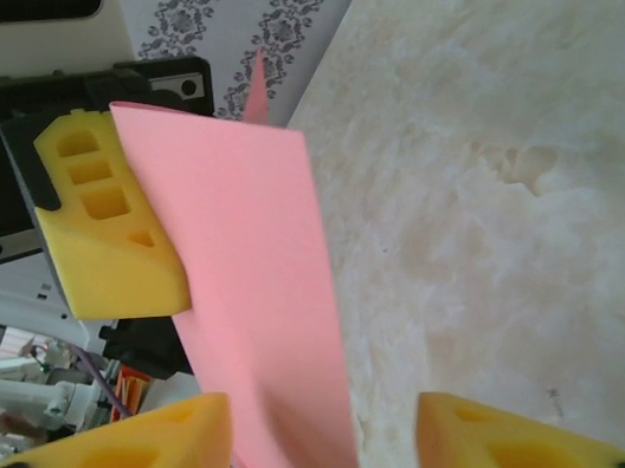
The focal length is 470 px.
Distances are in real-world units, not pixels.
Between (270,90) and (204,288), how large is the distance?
25.53 inches

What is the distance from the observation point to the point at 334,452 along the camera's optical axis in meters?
0.08

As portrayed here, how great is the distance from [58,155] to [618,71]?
254 mm

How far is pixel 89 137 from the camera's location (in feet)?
0.43

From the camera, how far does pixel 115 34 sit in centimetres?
15.8

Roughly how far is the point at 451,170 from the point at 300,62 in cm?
44.9

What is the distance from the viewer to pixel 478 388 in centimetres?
23.3

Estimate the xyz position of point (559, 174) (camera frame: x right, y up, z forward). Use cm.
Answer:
(12.9, 3.1, 23.9)

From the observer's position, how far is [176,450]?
0.220ft

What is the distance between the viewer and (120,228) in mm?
113

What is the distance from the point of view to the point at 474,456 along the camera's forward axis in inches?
2.53

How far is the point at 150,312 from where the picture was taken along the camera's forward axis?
111 millimetres

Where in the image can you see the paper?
(255, 270)

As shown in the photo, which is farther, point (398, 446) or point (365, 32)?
point (365, 32)

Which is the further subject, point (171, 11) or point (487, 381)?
point (171, 11)

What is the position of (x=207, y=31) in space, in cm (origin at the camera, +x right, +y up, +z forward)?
(-14.7, 28.5, 65.7)

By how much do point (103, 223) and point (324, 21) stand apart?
648 millimetres

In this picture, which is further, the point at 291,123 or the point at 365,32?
the point at 291,123
